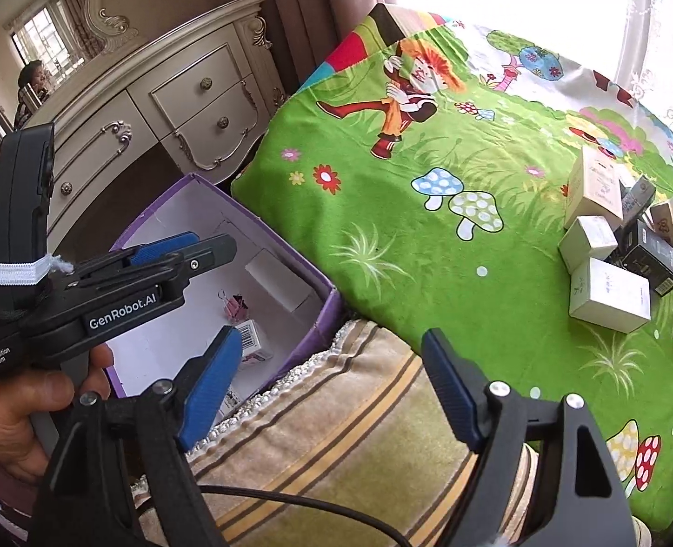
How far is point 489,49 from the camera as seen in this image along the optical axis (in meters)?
0.38

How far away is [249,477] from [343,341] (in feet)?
0.40

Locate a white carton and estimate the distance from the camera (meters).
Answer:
(282,280), 0.303 meters

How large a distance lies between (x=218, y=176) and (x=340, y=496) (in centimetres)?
69.3

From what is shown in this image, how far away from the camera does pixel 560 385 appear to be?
16.3 cm

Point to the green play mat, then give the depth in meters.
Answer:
[421,266], 0.232 meters

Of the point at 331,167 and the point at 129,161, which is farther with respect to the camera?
the point at 129,161

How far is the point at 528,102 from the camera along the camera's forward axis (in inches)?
13.16

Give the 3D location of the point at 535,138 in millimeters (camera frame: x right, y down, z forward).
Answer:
(274, -178, 288)

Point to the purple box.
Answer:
[323,289]

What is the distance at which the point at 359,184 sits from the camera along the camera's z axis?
0.29 m

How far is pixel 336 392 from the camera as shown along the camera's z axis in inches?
6.27

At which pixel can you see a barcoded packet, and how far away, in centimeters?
(249, 338), 30.6 centimeters

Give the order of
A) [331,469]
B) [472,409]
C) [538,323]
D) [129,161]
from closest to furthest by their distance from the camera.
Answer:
1. [472,409]
2. [331,469]
3. [538,323]
4. [129,161]

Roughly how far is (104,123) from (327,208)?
0.51 meters

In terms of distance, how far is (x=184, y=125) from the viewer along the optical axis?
0.49 metres

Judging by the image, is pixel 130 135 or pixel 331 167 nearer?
pixel 331 167

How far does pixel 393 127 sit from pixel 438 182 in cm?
11.1

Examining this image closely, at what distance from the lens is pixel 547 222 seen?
22.9 cm

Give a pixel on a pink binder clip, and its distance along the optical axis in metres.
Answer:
(235, 308), 0.356 metres

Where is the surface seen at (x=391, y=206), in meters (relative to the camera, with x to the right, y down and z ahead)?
(0.053, -0.064, 0.266)

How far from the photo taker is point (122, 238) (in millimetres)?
332
